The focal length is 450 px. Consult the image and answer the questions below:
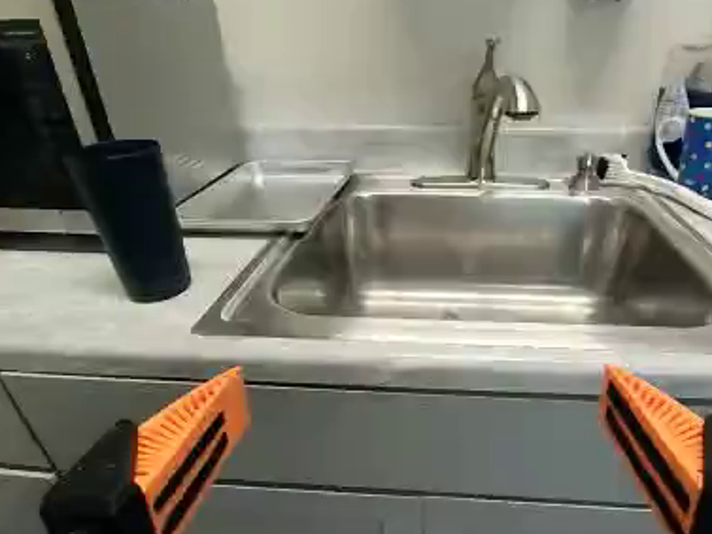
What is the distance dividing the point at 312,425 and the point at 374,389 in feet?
0.264

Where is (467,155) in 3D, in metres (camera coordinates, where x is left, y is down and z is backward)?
(-0.217, -0.215, -0.846)

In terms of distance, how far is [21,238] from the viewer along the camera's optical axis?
0.686m

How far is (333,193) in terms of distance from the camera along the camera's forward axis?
2.439ft

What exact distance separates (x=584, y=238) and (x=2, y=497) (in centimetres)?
89.7

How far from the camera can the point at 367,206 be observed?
79.4cm

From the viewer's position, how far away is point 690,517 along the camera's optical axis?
10.5 cm

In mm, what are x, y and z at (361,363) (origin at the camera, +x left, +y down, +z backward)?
(-6, 89, -409)

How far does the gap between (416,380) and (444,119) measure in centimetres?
60.2

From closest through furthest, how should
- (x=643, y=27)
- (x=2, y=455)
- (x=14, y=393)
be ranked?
1. (x=14, y=393)
2. (x=2, y=455)
3. (x=643, y=27)

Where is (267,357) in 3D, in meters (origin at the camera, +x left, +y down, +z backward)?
(0.080, 0.085, -0.427)

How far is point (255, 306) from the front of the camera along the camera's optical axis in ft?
1.615

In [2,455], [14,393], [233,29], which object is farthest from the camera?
[233,29]

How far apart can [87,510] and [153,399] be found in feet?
1.301

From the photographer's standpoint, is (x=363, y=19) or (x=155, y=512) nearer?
(x=155, y=512)

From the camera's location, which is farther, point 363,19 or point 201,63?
point 363,19

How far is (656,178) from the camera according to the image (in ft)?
2.229

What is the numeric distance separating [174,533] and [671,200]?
2.583 feet

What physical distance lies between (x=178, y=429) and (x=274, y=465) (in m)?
0.381

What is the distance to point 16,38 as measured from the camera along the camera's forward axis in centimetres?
52.3

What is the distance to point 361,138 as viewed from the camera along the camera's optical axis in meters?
0.873

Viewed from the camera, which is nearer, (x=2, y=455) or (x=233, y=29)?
(x=2, y=455)

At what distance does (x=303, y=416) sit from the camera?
1.465 ft
